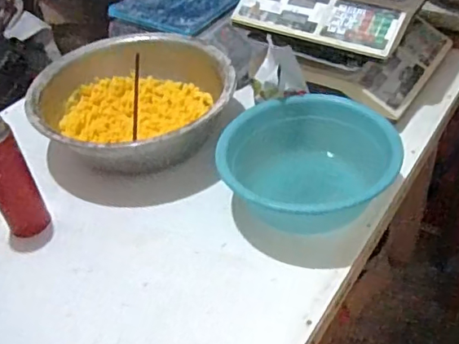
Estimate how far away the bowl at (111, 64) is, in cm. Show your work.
Edge pixels: (24, 96), (232, 95)
Physical span ~ 38.3 cm
Span in pixels = sqrt((232 - 24)**2 + (96 - 95)**2) = 208 px
Focal length ~ 540 px
Depth = focal length * physical span / span in pixels = 540 * 38.3 / 208 = 99.4 cm
